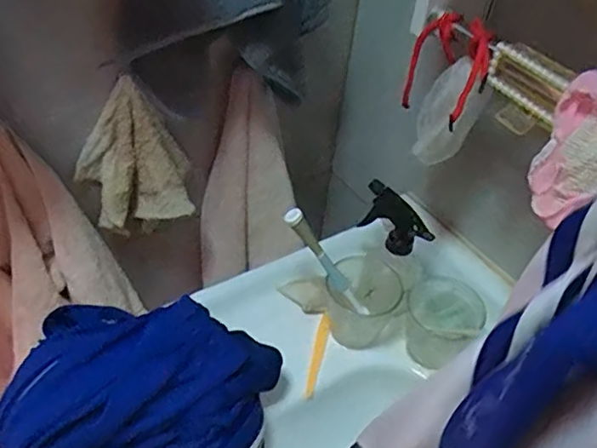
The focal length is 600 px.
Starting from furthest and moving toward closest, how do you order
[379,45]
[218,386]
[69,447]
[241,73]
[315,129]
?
1. [315,129]
2. [379,45]
3. [241,73]
4. [218,386]
5. [69,447]

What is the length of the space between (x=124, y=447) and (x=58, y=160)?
0.308 metres

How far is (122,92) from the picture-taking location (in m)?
0.624

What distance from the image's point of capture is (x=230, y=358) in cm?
55.6

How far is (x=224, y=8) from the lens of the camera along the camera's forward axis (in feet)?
1.798

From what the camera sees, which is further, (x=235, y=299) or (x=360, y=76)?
(x=360, y=76)

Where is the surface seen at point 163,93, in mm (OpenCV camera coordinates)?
(-139, -135, 618)

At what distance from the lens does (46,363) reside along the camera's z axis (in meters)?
0.519

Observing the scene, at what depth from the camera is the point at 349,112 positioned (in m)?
0.840

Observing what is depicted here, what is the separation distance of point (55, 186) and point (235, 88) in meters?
0.220

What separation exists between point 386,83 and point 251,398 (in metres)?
0.430

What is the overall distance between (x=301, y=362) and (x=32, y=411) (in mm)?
277

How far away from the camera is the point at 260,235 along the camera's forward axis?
79.5cm

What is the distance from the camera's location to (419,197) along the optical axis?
2.539ft

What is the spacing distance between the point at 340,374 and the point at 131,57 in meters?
0.398

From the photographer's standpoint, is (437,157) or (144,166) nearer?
(437,157)

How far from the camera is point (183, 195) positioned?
2.275 feet

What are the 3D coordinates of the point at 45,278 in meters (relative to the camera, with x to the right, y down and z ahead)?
(-0.280, 0.060, 0.663)

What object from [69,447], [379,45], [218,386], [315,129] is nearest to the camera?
[69,447]

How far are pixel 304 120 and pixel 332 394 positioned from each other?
359 millimetres

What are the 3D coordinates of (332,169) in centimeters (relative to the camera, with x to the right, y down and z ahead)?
(5.1, -8.3, 90.2)

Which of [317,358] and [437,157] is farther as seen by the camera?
[317,358]

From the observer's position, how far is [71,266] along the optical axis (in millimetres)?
672
